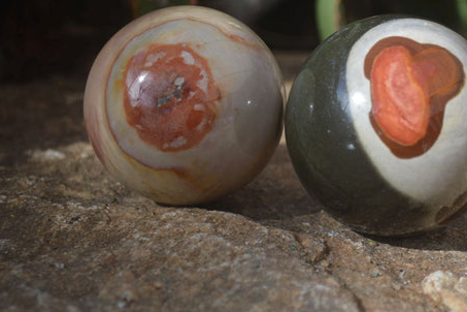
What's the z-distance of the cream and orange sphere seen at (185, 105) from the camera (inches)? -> 10 inches.
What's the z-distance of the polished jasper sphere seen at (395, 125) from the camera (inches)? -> 10 inches.
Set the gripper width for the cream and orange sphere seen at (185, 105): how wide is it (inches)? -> 2 inches.
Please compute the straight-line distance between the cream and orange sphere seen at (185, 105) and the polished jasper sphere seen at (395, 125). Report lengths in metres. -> 0.06 metres.
